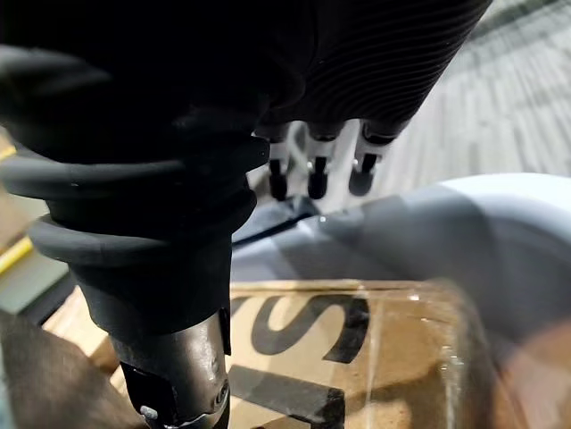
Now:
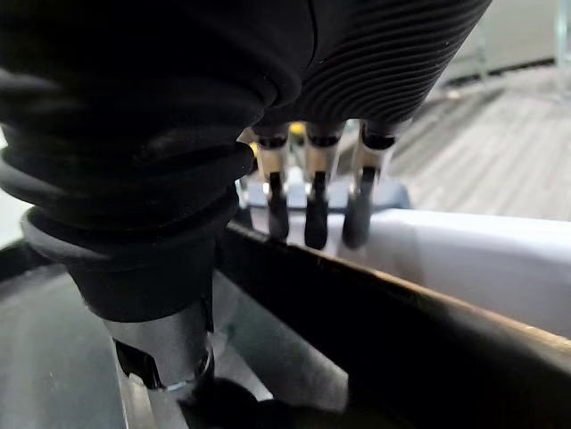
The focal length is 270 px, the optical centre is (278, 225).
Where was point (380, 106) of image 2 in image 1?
on the gripper
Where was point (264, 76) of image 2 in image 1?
on the gripper
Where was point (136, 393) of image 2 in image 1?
out of view
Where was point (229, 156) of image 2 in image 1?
on the gripper
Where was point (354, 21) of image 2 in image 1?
on the gripper
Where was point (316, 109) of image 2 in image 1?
on the gripper
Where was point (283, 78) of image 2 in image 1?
on the gripper
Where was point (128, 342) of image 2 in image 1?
on the gripper
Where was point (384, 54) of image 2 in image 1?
on the gripper
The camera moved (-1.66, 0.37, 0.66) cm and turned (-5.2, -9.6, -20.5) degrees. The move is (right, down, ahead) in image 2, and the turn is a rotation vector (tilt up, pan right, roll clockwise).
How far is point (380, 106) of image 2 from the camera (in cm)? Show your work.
Same point in image 1: it moves with the camera, so can't triangulate
Depth by eye ≈ 8.8 cm
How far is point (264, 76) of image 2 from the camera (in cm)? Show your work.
Same point in image 1: it moves with the camera, so can't triangulate
Depth by eye ≈ 5.9 cm
